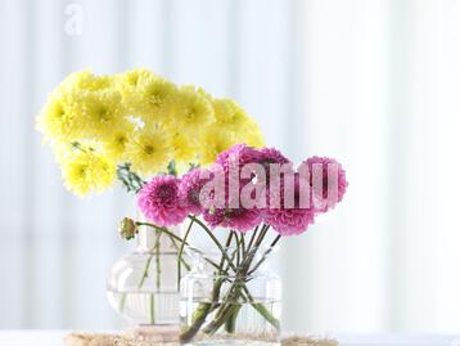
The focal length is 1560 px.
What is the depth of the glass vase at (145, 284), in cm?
176.4
